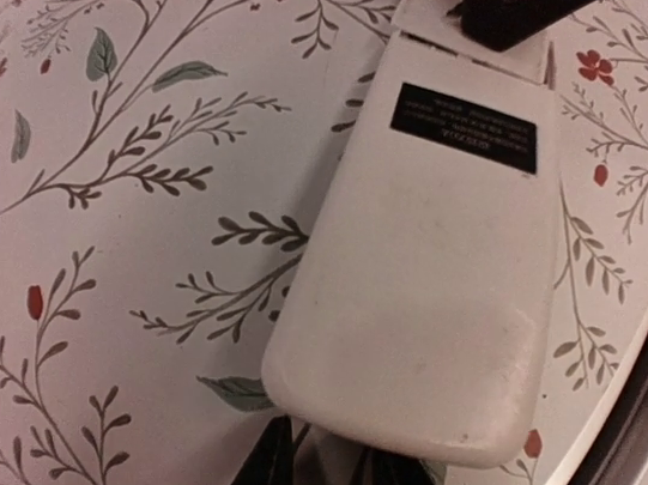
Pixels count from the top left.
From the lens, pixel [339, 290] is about 8 cm away.
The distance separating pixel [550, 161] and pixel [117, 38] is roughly 16 cm.
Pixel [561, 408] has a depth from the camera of 10 cm.
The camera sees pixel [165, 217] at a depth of 12 cm.
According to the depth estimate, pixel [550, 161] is 9 cm from the camera.
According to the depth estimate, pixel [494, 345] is 7 cm from the camera.
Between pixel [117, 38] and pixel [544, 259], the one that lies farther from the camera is pixel [117, 38].
